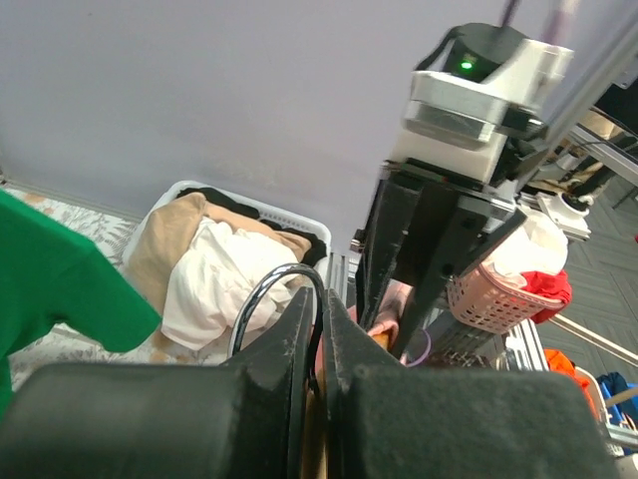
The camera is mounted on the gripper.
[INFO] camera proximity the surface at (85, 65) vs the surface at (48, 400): the surface at (48, 400)
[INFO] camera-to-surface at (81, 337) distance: 639 mm
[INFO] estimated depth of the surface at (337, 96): 676 mm
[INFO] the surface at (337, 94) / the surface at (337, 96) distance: 4 mm
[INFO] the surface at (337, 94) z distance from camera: 673 mm
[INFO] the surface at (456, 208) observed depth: 217 mm
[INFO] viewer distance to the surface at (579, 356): 2158 mm
